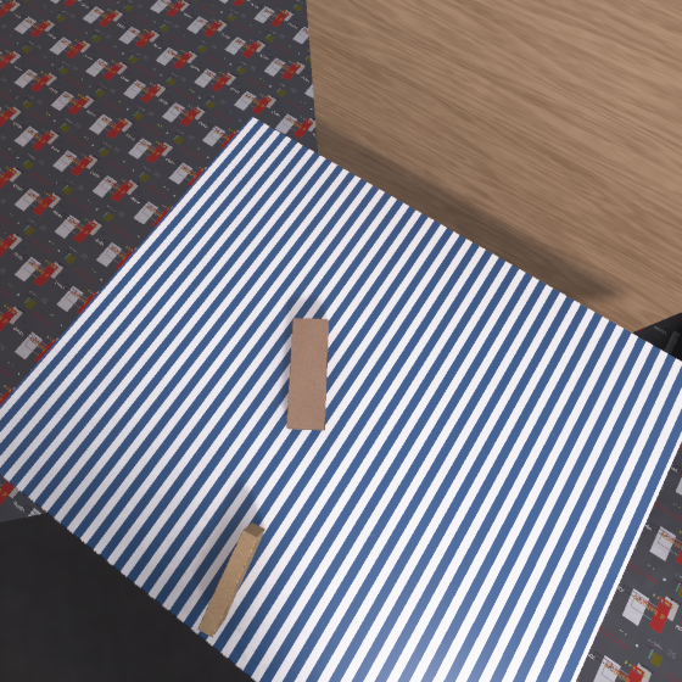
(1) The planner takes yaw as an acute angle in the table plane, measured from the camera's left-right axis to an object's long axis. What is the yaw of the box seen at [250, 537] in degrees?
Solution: 66
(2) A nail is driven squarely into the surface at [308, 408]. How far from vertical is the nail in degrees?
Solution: 0
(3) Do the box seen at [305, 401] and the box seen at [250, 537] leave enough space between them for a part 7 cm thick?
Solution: yes
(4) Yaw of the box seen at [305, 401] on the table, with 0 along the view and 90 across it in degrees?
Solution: 2
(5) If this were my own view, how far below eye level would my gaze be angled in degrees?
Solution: 75
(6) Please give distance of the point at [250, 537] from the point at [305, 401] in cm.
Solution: 18
